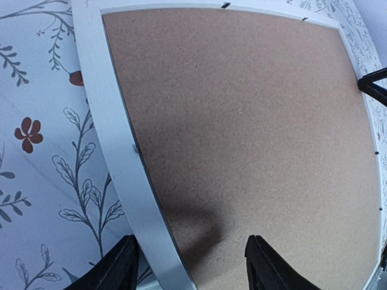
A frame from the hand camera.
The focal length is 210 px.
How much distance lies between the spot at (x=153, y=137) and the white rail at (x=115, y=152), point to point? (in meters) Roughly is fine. about 0.02 m
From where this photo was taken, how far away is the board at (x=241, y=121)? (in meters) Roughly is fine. about 0.12 m
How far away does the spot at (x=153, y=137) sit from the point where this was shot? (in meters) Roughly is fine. about 0.10 m
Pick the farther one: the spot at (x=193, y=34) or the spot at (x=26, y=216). the spot at (x=193, y=34)
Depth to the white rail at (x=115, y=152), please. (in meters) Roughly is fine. about 0.09 m
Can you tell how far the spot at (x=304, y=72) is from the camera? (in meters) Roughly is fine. about 0.15 m
